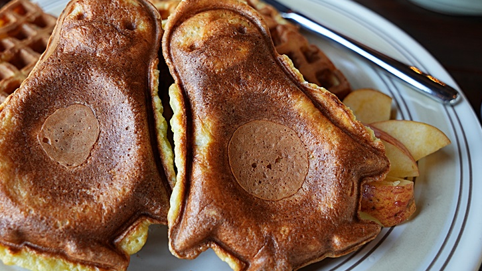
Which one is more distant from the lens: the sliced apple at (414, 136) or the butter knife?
The butter knife is the more distant one.
